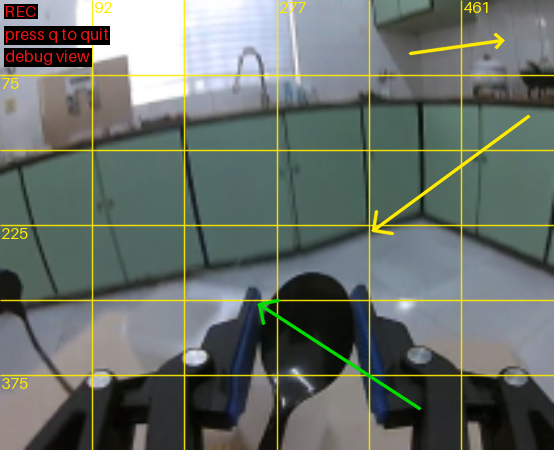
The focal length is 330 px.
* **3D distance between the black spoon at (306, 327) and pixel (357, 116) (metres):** 1.71
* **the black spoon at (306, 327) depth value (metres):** 0.11
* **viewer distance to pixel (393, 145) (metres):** 1.78
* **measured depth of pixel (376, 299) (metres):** 1.26
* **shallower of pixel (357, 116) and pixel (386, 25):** pixel (357, 116)
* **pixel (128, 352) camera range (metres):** 0.37
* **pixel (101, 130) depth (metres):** 1.48
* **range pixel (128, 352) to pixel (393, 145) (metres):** 1.77
